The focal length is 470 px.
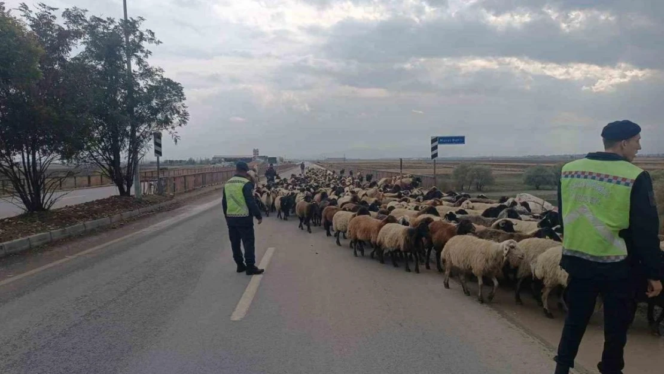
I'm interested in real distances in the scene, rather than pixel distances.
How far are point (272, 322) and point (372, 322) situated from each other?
118cm

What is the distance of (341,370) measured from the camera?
425 centimetres

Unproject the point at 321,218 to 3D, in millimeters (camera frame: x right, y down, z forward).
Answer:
(-312, 927, 14078)

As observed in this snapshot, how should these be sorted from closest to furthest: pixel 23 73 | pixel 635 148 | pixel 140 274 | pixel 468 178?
pixel 635 148, pixel 140 274, pixel 23 73, pixel 468 178

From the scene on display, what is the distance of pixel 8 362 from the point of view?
4.51m

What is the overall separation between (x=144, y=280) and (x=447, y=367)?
17.4 ft

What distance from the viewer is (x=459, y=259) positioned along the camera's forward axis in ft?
23.3

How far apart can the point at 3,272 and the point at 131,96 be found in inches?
476

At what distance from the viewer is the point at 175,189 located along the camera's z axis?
28.0m

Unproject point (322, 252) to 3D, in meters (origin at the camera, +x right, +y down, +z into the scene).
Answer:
(-0.20, 1.42, 10.21)

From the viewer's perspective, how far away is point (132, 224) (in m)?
15.4

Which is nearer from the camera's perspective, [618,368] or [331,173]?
[618,368]

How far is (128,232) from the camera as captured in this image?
13.4 metres

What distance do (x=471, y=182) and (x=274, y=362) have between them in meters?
26.6

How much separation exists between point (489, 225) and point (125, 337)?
24.5 ft

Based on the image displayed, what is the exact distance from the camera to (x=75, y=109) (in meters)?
13.5

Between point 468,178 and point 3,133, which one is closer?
point 3,133

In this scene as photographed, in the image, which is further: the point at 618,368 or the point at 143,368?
the point at 143,368

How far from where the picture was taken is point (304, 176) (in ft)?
106

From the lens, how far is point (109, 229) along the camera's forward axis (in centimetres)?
1411

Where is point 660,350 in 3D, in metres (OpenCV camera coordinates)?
(3.36, 1.67, 4.83)

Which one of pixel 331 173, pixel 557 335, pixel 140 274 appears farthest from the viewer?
pixel 331 173

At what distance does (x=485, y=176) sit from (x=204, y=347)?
90.0ft
